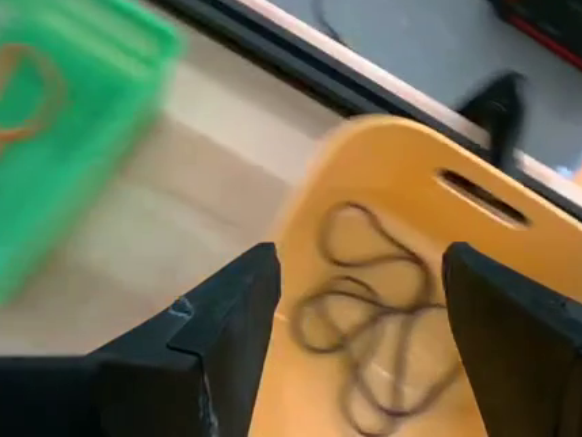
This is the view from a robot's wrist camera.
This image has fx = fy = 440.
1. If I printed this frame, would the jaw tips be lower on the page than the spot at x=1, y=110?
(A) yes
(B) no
A
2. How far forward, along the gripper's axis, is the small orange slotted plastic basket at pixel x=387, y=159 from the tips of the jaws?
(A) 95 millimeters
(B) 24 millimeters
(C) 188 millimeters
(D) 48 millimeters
A
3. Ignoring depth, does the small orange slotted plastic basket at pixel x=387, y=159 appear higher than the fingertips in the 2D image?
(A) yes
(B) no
A
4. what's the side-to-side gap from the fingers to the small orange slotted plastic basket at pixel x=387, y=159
17 millimeters right
